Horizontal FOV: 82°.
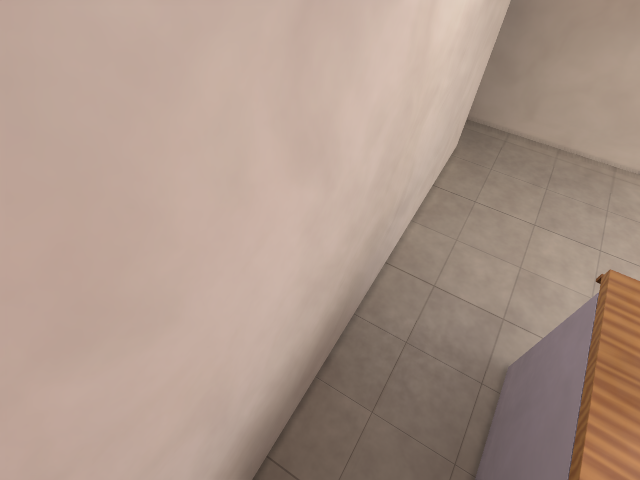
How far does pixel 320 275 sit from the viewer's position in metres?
1.270

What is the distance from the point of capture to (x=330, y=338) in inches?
76.56

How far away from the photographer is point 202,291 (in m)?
0.656

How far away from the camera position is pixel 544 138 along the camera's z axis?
3303 mm

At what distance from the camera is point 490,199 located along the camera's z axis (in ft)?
9.512

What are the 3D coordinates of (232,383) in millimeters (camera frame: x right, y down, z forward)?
(-233, 382, 979)

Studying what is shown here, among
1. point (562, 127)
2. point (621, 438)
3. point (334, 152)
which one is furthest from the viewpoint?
point (562, 127)

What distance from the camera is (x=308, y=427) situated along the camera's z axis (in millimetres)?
1881

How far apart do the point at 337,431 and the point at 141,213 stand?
1763mm

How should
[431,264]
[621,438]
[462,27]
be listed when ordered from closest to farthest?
[621,438] → [462,27] → [431,264]

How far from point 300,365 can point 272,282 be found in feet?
2.644

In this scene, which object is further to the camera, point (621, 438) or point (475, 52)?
point (475, 52)

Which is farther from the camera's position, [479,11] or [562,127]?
[562,127]

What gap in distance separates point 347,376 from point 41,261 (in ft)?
6.155

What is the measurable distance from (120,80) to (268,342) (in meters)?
0.865

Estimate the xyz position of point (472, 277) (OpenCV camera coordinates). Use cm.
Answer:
(101.5, 25.0, 245.0)

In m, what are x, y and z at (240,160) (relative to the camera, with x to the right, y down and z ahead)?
(-0.127, -0.127, 0.588)

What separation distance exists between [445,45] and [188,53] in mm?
1298

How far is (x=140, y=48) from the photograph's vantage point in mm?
366

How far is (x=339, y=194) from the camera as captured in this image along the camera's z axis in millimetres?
1080

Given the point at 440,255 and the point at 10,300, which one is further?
the point at 440,255

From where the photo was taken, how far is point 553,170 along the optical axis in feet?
10.234

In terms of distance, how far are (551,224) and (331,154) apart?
2.510 metres
